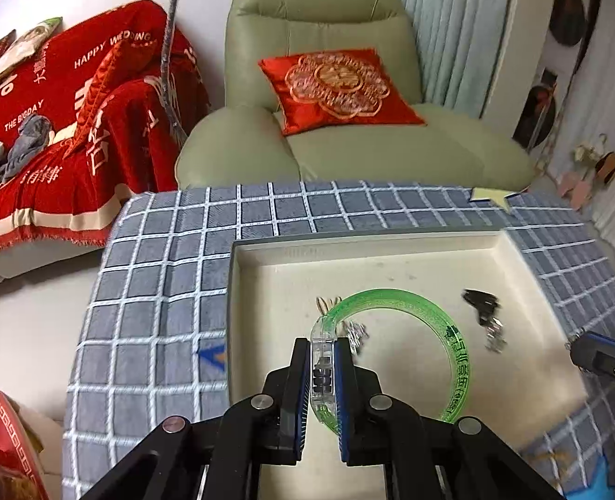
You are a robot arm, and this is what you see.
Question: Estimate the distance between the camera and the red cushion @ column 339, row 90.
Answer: 72.5 centimetres.

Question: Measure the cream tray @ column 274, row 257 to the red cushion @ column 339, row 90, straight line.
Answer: 66.9 centimetres.

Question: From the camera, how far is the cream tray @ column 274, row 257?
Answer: 25.7 centimetres.

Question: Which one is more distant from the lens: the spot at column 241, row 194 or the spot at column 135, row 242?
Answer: The spot at column 241, row 194.

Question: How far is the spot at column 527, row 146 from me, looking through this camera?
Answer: 120.5 centimetres.

